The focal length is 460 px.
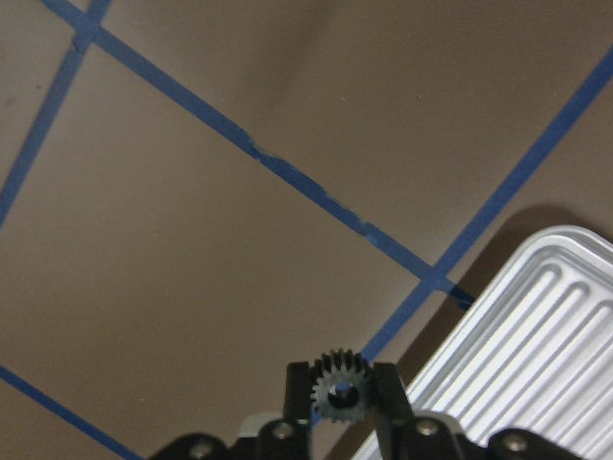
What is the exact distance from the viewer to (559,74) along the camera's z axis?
0.233 m

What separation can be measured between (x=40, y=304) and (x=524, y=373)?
31.5 cm

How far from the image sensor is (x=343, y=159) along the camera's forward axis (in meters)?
0.258

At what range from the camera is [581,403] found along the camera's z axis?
0.920 feet

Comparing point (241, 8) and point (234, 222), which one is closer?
point (241, 8)

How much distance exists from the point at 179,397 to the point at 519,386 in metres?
0.222

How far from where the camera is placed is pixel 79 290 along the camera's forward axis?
11.88 inches

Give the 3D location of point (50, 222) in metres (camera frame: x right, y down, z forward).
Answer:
(-0.162, -0.005, 0.291)

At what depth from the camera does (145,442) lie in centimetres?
33.0

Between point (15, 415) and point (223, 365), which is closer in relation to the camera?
point (223, 365)

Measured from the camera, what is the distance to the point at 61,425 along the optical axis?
33.5cm

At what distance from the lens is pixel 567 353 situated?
273mm

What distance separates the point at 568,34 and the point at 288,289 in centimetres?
20.4

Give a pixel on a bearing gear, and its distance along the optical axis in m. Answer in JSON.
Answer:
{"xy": [341, 392], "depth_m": 0.142}

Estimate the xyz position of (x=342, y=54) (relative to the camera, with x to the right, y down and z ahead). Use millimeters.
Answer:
(19, -93, 243)

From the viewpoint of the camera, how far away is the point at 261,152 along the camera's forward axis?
262mm

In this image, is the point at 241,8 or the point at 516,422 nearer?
the point at 241,8

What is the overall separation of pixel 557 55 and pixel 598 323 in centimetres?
15.3
